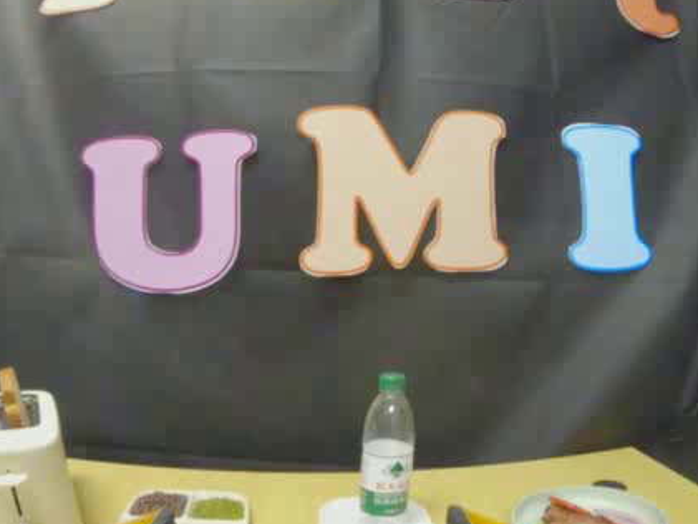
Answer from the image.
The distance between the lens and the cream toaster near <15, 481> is 40.6 centimetres.
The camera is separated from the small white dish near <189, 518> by 54.1 centimetres.
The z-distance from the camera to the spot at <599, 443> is 83.4 centimetres.
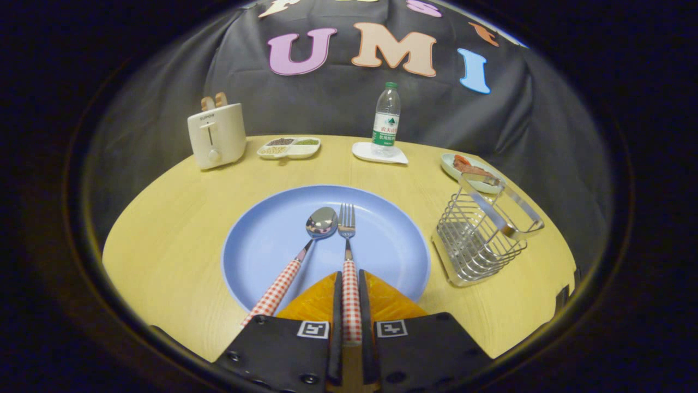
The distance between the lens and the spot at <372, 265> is 16.0 centimetres.
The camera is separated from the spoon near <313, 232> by 18.6 centimetres.
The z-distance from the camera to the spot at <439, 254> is 17.4 centimetres.
